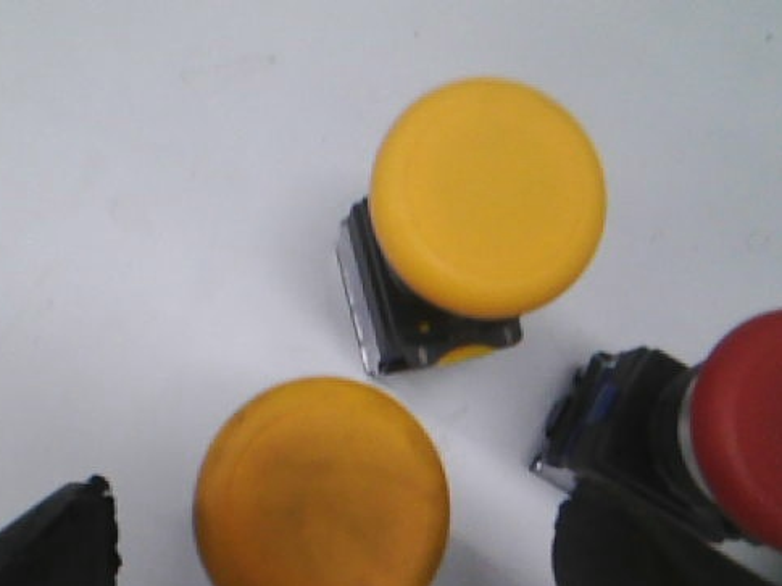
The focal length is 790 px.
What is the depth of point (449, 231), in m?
0.124
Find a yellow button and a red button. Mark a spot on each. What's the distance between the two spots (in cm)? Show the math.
Yellow button: at (489, 189), depth ≈ 12.6 cm
Red button: at (773, 399), depth ≈ 12.4 cm
Difference in the image plane ≈ 5.5 cm
Depth difference = 12.6 - 12.4 = 0.2 cm
Total distance = sqrt(difference in the image plane^2 + depth difference^2) = sqrt(5.5^2 + 0.2^2) = 5.5 cm
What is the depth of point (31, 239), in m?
0.193
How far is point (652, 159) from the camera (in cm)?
21.3
